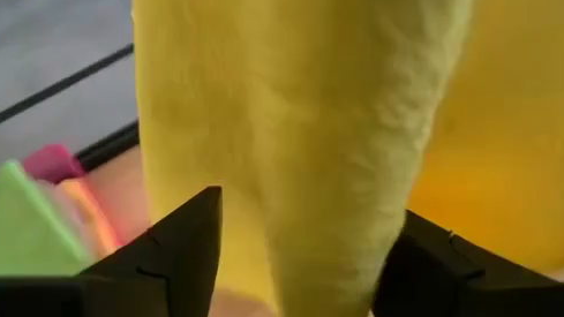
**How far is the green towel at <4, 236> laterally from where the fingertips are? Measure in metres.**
left by 0.233 metres

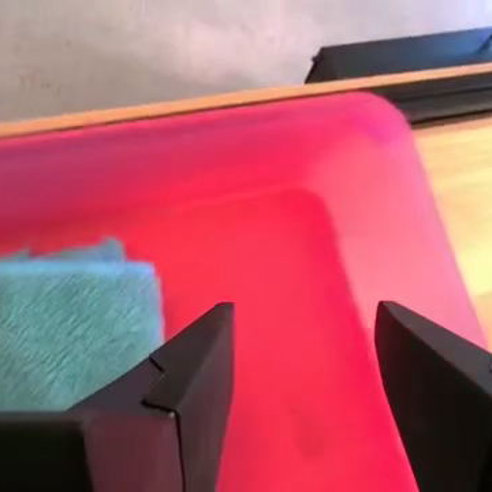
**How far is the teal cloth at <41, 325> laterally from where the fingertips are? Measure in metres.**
left by 0.092 metres

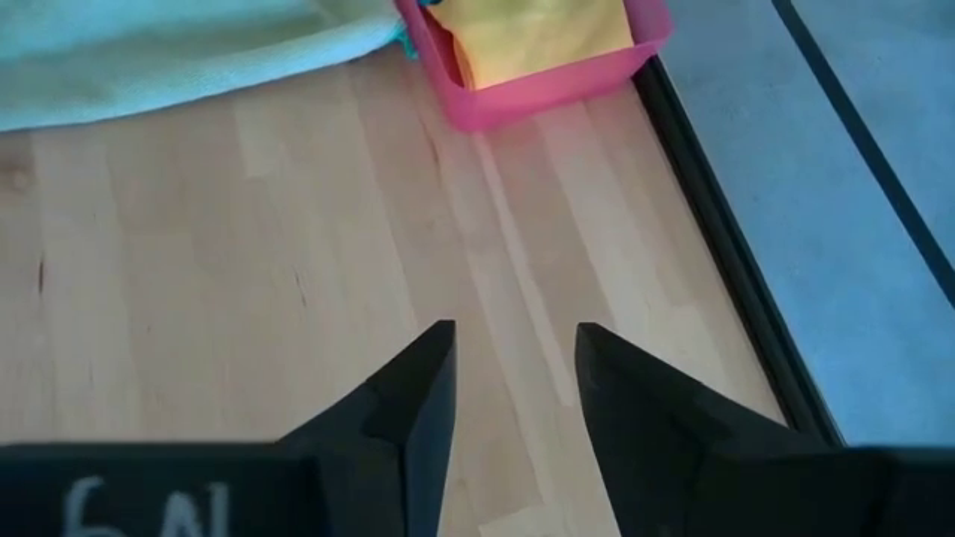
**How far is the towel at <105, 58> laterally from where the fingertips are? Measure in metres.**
left by 0.290 metres

